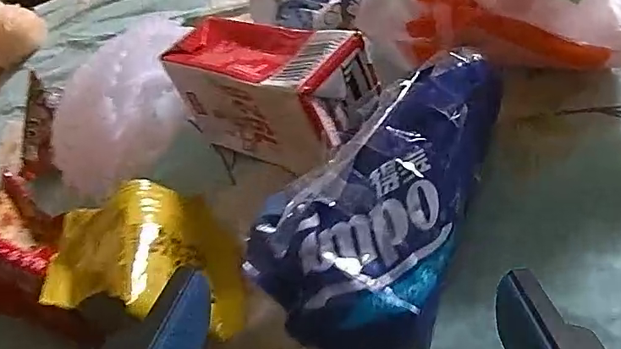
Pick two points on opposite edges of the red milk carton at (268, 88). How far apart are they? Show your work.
Real span ≈ 5.3 cm
Edge pixels: (260, 160), (276, 26)
Span in pixels = √((276 - 260)² + (160 - 26)²) = 135 px
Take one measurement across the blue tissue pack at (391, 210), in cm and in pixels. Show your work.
Real span ≈ 4.2 cm
Edge pixels: (301, 184), (457, 230)
Span in pixels = √((457 - 301)² + (230 - 184)²) = 163 px
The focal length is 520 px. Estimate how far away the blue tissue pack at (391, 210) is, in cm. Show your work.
Distance from the camera = focal length × real span / span in pixels = 520 × 4.2 / 163 = 13.4 cm
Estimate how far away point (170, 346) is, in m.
0.089
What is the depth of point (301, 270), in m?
0.115
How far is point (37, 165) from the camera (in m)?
0.249
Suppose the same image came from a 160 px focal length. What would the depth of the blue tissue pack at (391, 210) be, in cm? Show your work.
Distance from the camera = focal length × real span / span in pixels = 160 × 4.2 / 163 = 4.1 cm
